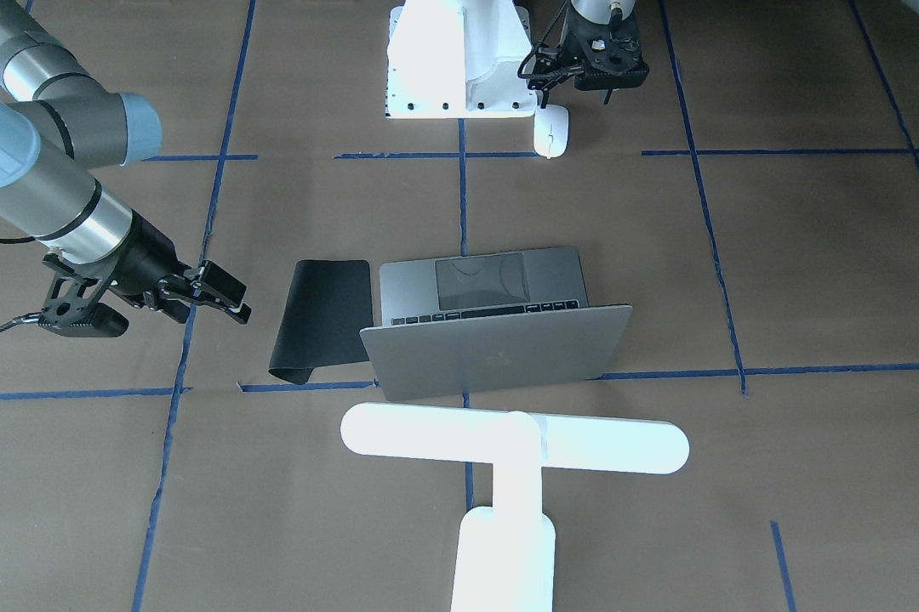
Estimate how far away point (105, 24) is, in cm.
107.8
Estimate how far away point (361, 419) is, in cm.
46.3
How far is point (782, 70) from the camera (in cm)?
111.7
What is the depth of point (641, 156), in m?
1.016
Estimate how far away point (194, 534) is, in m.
0.741
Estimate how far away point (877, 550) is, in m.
0.768
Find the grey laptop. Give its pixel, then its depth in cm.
(453, 326), 64.8 cm
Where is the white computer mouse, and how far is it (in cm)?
(551, 121), 100.7 cm
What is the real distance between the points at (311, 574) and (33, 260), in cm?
63.5
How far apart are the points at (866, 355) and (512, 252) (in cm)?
55.4
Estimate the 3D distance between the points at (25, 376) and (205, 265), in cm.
41.8
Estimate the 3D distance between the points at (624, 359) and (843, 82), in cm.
73.3
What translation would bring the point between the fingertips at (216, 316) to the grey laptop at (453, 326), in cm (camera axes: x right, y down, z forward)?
29.8, 1.1, -7.5
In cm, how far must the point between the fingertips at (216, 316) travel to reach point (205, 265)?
12.1
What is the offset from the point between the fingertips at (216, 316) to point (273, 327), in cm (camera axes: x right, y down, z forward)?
1.8, 1.7, 13.1
